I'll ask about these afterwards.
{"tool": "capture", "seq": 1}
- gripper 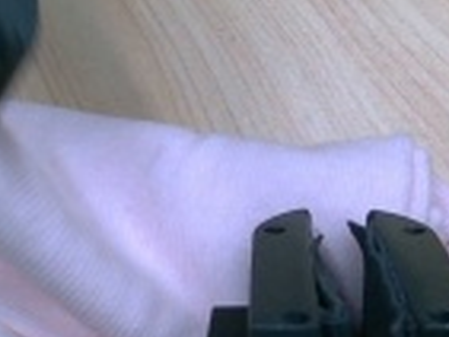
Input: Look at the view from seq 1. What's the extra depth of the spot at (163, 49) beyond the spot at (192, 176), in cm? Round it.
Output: 6
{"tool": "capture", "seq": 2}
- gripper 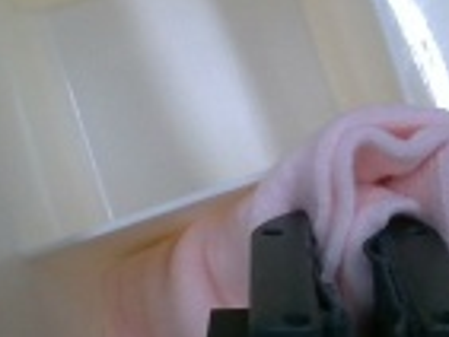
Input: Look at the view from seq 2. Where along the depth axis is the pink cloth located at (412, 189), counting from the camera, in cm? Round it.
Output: 9
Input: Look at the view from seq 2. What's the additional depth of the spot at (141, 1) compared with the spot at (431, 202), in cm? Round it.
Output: 7
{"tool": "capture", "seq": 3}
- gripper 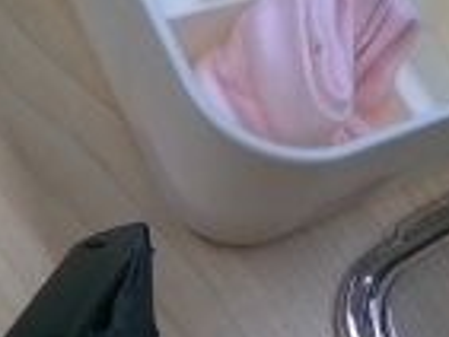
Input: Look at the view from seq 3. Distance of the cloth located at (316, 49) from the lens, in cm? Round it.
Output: 17
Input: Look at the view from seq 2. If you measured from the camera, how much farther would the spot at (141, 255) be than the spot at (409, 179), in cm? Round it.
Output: 4
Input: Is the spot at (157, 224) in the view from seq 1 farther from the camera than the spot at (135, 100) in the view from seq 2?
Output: no
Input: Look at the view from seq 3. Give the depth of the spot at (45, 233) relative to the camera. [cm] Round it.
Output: 21
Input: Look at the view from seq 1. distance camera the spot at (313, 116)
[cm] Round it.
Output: 15
